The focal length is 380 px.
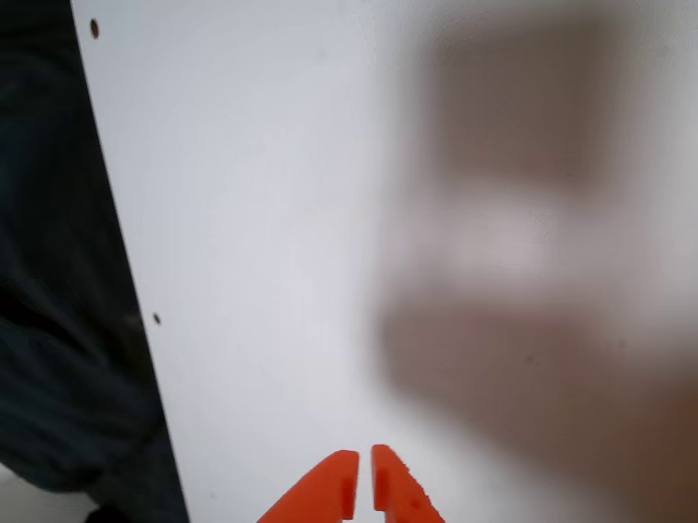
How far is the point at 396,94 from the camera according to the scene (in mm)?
105

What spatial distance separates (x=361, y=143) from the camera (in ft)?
0.379

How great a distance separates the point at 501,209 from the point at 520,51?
0.120 feet

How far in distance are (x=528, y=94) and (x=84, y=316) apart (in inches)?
16.69

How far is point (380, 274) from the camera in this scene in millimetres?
128

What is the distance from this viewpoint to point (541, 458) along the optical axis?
0.391 ft

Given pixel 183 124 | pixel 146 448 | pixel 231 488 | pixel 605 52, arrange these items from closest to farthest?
pixel 605 52 → pixel 183 124 → pixel 231 488 → pixel 146 448

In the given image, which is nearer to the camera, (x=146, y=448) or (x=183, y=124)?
(x=183, y=124)

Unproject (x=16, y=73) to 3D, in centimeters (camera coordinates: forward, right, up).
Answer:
(28.4, -25.3, 14.9)

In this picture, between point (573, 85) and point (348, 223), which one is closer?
point (573, 85)

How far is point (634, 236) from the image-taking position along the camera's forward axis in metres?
0.087

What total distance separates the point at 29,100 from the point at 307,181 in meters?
0.297

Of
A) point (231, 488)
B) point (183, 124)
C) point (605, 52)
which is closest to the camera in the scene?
point (605, 52)

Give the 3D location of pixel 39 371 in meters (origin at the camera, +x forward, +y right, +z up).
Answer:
(0.404, -0.330, -0.112)

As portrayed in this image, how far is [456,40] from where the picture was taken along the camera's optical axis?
0.092 m

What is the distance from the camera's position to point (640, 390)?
9.7 centimetres

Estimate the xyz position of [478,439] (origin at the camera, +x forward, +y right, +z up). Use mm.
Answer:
(130, 45, -59)

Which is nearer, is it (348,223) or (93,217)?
(348,223)

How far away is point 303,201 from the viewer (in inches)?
5.39

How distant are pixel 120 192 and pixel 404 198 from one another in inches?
7.25

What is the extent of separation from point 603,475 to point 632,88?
0.105m

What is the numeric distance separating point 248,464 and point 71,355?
27.7 centimetres

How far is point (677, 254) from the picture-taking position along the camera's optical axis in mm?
83
